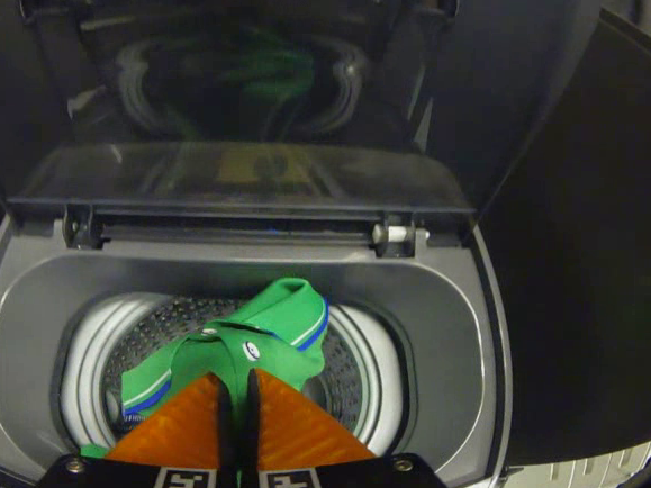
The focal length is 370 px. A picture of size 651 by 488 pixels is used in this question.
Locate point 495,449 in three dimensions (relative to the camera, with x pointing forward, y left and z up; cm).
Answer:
(19.8, -12.9, -16.3)

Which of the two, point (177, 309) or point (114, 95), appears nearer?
point (114, 95)

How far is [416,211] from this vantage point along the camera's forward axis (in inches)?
9.80

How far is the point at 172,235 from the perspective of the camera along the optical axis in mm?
246

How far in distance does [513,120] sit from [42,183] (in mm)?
299

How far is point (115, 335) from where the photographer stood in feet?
0.810

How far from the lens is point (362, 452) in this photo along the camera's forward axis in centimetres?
8.7

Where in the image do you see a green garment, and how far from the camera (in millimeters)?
[240,340], 157 millimeters

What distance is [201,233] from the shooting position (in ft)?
0.829

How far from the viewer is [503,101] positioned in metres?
0.172

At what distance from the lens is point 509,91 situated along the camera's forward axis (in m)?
0.166

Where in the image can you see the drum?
[88, 362]

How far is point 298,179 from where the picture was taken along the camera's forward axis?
217 millimetres

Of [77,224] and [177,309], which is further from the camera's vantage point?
[177,309]

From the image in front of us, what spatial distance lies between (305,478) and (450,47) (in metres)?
0.192

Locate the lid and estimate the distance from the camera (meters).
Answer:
(532, 71), 0.153 meters

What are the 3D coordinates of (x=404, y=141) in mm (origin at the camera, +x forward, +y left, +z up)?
(197, -46, 64)

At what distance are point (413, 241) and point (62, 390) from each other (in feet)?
0.985

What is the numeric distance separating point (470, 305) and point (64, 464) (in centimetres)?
25.1

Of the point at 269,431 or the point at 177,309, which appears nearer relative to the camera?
the point at 269,431
